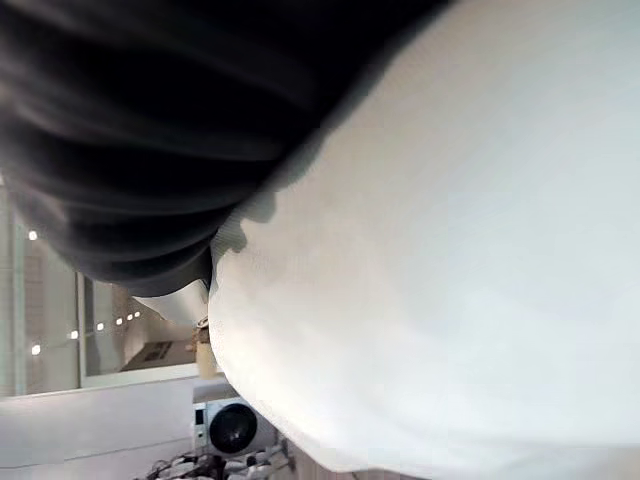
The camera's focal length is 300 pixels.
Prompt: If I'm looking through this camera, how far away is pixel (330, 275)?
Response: 0.075m

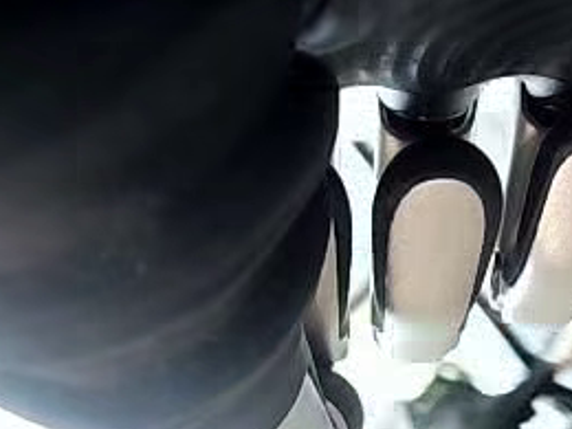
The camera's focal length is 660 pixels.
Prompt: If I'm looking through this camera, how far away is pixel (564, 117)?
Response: 0.085m

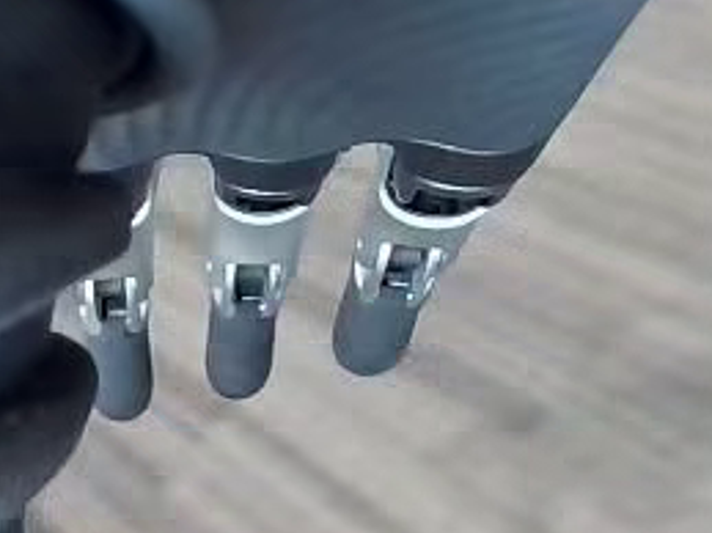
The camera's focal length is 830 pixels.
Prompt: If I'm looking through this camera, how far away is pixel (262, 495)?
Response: 0.643m

